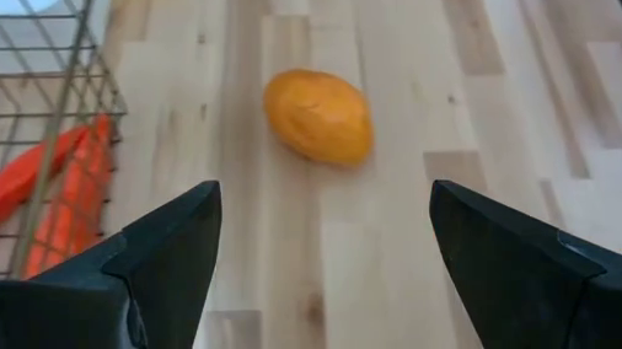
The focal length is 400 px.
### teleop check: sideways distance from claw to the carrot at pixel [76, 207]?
Left 15.6 centimetres.

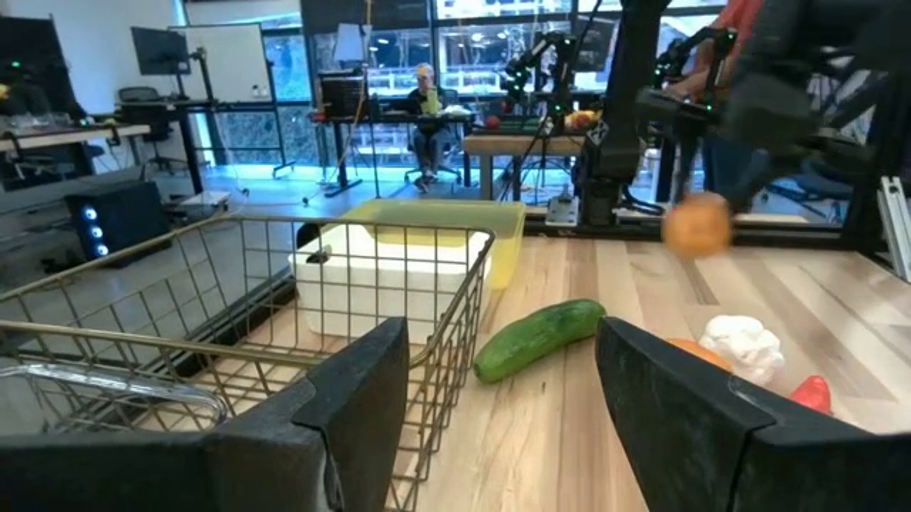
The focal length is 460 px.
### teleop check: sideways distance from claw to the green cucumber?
Right 8.2 centimetres.

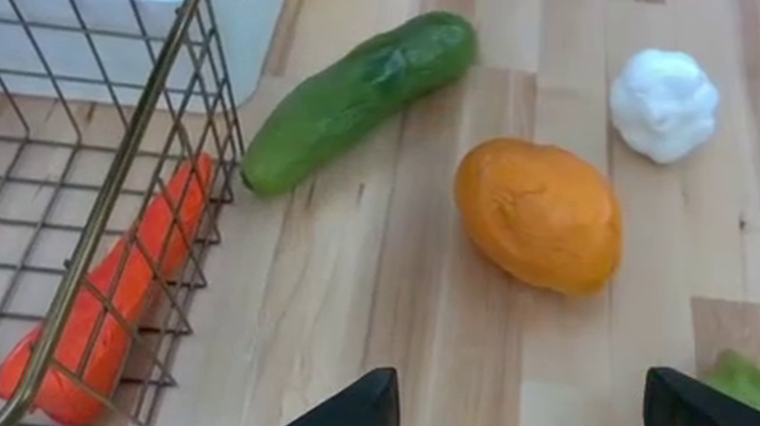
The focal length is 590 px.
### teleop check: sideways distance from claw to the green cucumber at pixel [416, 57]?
Left 4.0 centimetres.

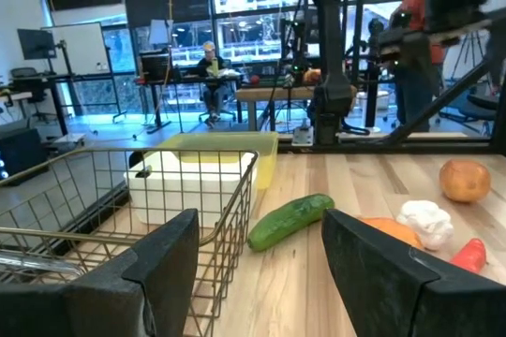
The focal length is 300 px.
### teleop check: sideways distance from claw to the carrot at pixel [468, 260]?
Right 23.6 centimetres.

